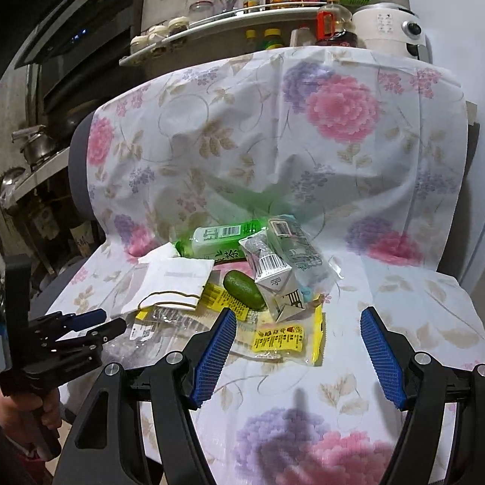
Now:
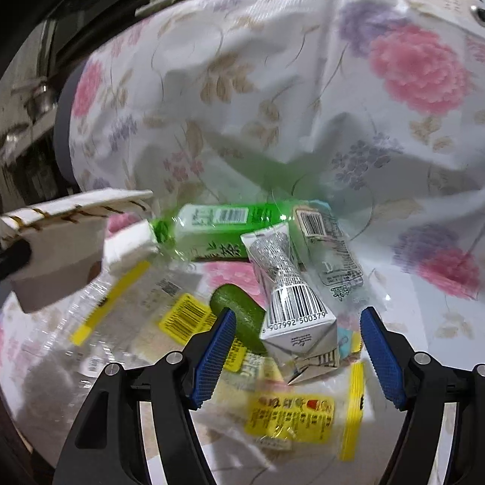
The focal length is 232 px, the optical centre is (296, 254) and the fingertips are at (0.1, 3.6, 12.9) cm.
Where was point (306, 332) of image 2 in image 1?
[277, 276]
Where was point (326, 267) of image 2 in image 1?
[292, 252]
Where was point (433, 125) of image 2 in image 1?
[354, 150]
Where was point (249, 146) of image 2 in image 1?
[236, 184]
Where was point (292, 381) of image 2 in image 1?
[278, 319]
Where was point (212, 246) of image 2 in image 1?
[219, 253]
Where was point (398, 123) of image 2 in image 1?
[329, 154]
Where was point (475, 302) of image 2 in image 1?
[415, 268]
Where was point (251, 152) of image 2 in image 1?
[237, 188]
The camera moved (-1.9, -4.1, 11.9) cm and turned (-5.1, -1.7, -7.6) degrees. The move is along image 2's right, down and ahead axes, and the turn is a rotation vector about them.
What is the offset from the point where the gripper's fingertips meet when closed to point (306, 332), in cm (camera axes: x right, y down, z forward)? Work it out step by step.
In image 1: (277, 276)
Lens distortion: small
Corrected for the turn = (277, 276) rotated by (5.1, 1.7, 7.6) degrees = (283, 253)
Shift in y = 253 - 332 = -79 px
Pixels from centre = 253 - 254 = -1 px
Depth = (focal length · move down - pixels from centre · move ahead) / shift = (232 · (-4.1) - (-1) · 11.9) / (-79) = (-951.2 - (-11.9)) / (-79) = -939.3 / (-79) = 11.9 cm
Right of the camera ≈ 0.5 cm
Down from the camera ≈ 4.2 cm
Offset = (right, down, depth) - fingertips = (0.5, 4.2, 11.9) - (0.1, 3.6, 12.9) = (0.4, 0.6, -1.0) cm
Between the fingers? yes
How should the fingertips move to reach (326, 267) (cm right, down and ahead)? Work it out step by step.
In image 1: (292, 252)
Lens distortion: small
Corrected for the turn = (292, 252) rotated by (5.1, 1.7, 7.6) degrees = (301, 231)
Shift in y = 231 - 267 = -36 px
Pixels from centre = 231 - 254 = -23 px
Depth = (focal length · move down - pixels from centre · move ahead) / shift = (232 · (-4.1) - (-23) · 11.9) / (-36) = (-951.2 - (-273.7)) / (-36) = -677.5 / (-36) = 18.8 cm
Right of the camera = (x - centre x) · depth / focal length = (326 - 296) · 18.8 / 232 = 2.4 cm
Down from the camera = (y - centre y) · depth / focal length = (267 - 254) · 18.8 / 232 = 1.1 cm
Offset = (right, down, depth) - fingertips = (2.4, 1.1, 18.8) - (0.1, 3.6, 12.9) = (2.3, -2.5, 5.9) cm
Between the fingers? no
